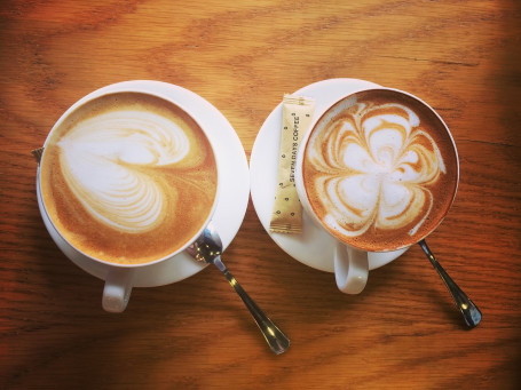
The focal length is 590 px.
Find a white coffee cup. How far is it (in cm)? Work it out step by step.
Pixel: (99, 264)
Edge pixels: (110, 310), (135, 84)
Span in pixels = sqrt((135 - 110)^2 + (310 - 84)^2) = 227 px
True span: about 15.2 cm
Depth = focal length * true span / span in pixels = 590 * 15.2 / 227 = 39.5 cm
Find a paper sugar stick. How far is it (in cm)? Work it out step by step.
Pixel: (289, 164)
Edge pixels: (283, 232), (297, 96)
Span in pixels = sqrt((297 - 283)^2 + (232 - 96)^2) = 137 px
True span: about 9.8 cm
Depth = focal length * true span / span in pixels = 590 * 9.8 / 137 = 42.2 cm
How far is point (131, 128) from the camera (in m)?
0.39
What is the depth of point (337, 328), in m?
0.46
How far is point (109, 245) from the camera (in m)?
0.39
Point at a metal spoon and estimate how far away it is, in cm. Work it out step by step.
Pixel: (213, 256)
Edge pixels: (199, 237), (284, 350)
Span in pixels = sqrt((284 - 199)^2 + (350 - 237)^2) = 141 px
True span: about 10.1 cm
Depth = focal length * true span / span in pixels = 590 * 10.1 / 141 = 42.3 cm
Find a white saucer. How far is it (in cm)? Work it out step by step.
Pixel: (227, 185)
Edge pixels: (151, 286), (215, 110)
Span in pixels = sqrt((215 - 151)^2 + (286 - 110)^2) = 187 px
True span: about 13.4 cm
Depth = focal length * true span / span in pixels = 590 * 13.4 / 187 = 42.3 cm
